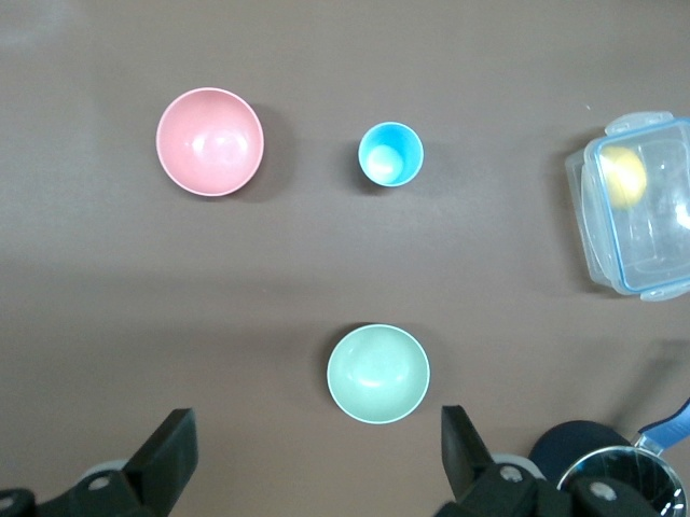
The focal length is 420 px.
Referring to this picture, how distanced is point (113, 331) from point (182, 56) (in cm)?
39.1

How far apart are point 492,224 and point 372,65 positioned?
27.1 cm

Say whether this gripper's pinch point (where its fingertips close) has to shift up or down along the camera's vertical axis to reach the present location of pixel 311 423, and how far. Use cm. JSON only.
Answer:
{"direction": "down", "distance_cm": 17.7}

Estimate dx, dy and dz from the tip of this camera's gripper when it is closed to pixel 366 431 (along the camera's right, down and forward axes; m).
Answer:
(0.037, 0.189, 0.440)

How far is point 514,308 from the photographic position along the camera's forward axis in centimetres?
58.7

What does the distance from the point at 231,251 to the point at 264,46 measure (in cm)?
27.9

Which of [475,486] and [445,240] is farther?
[445,240]

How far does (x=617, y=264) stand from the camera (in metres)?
0.511

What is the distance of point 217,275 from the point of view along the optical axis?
58.1 cm

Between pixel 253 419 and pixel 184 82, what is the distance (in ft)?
1.572

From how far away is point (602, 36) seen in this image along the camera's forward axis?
0.554 metres

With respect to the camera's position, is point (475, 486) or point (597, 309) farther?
point (597, 309)

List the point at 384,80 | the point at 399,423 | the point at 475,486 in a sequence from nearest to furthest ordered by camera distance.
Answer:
1. the point at 475,486
2. the point at 384,80
3. the point at 399,423

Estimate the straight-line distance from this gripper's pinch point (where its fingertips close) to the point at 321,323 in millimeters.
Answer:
427

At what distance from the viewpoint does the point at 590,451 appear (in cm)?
52.4

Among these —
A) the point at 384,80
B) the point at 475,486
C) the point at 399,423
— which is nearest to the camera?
the point at 475,486

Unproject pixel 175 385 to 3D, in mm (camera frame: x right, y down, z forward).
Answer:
(-247, 179, 593)

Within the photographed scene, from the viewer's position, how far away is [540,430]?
0.603 meters

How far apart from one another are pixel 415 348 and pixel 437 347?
40 mm

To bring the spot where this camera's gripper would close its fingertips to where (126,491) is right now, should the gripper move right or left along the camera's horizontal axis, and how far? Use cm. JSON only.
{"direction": "left", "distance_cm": 4.3}

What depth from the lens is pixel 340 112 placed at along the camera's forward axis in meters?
0.562

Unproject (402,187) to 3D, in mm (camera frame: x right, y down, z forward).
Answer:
(75, -99, 572)

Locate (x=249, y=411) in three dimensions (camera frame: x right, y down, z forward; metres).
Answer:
(-0.141, 0.219, 0.599)

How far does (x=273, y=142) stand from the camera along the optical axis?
565mm

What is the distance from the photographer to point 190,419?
5.68 inches

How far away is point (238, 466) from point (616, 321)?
58.2 centimetres
